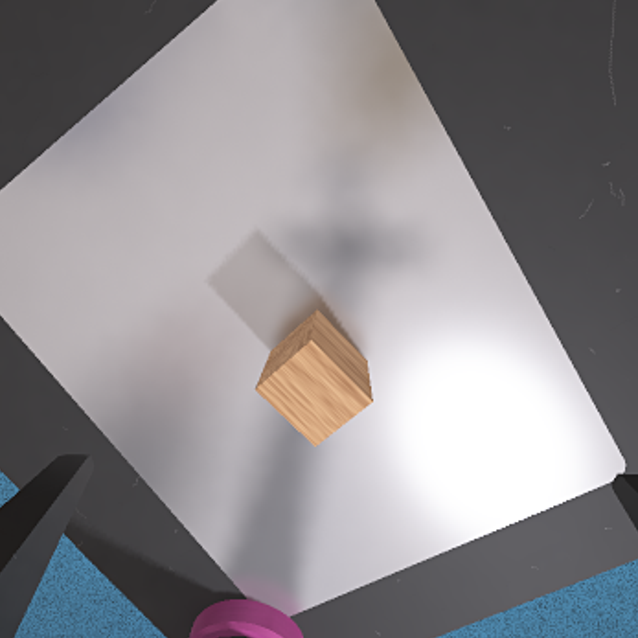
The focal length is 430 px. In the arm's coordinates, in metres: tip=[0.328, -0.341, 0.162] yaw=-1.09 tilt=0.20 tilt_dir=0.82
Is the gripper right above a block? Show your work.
Block: at (317, 379)
Going straight down, the gripper lands at: (345, 284)
Error right in the image ≈ -0.012 m
Error up in the image ≈ -0.036 m
Image right, in the arm's axes = (cos(yaw), sin(yaw)) = (cos(-1.09), sin(-1.09)) = (0.462, -0.887)
Image up, in the arm's axes = (-sin(yaw), cos(yaw)) = (0.887, 0.462)
Move = error right · image right + error up · image up = -0.012 · (0.462, -0.887) + (-0.036) · (0.887, 0.462) = (-0.037, -0.006) m
Target = tip + move = (0.328, -0.341) + (-0.037, -0.006) = (0.291, -0.347) m
Distance to move = √((-0.037)² + (-0.006)²) = 0.037 m
Lined up (within 0.02 m)? 0.037 ≥ 0.02, so no
